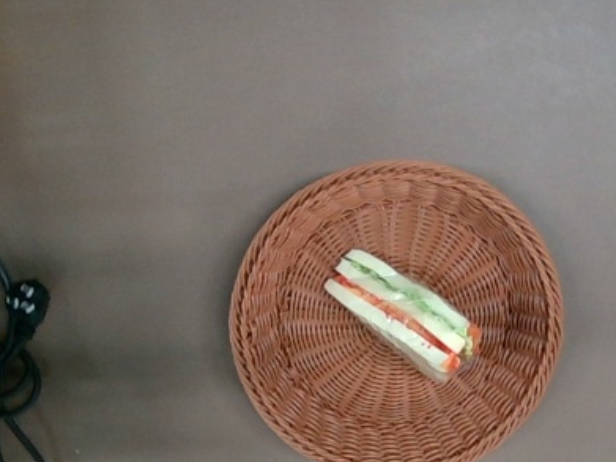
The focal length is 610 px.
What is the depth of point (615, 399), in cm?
62.5
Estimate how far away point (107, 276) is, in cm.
57.3
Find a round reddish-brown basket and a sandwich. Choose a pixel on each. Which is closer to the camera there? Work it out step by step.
Round reddish-brown basket: pixel (333, 390), depth ≈ 59.8 cm
Sandwich: pixel (416, 322), depth ≈ 48.1 cm
Comparison: 48.1 < 59.8
Answer: sandwich
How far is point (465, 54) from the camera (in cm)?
53.2
